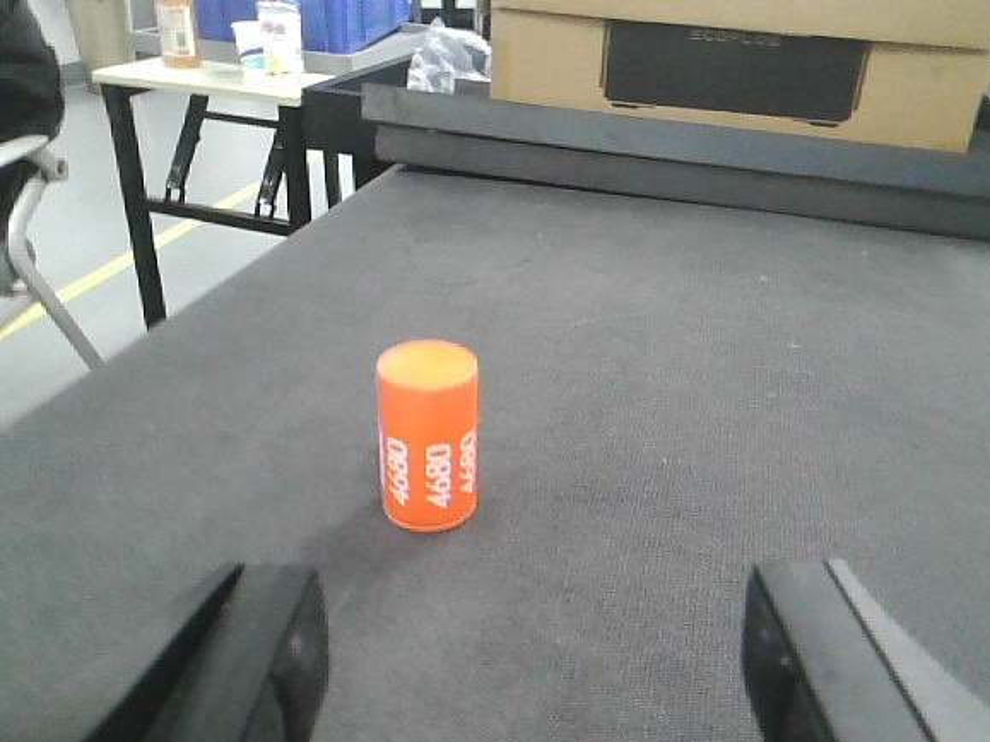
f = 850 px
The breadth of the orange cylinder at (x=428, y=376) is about 1.8 in.
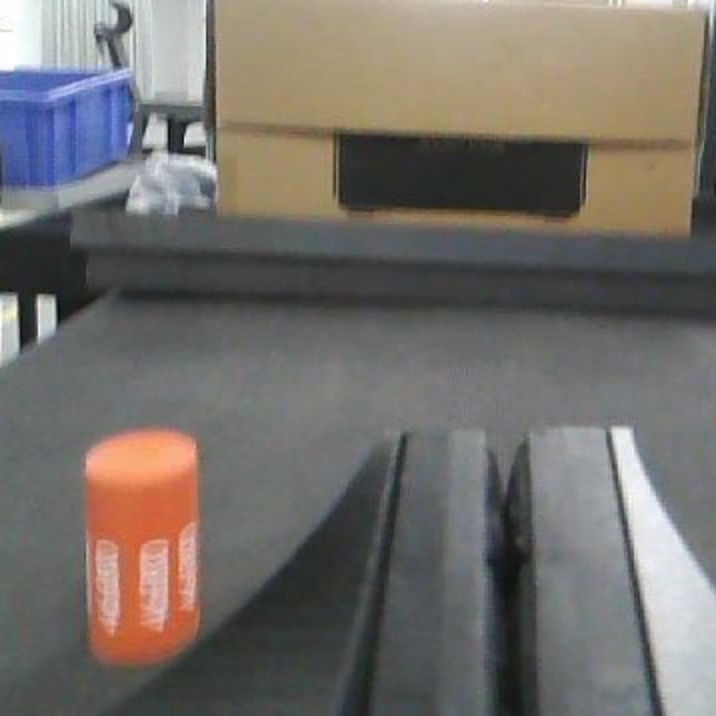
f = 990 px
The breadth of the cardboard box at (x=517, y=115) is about 8.5 in.
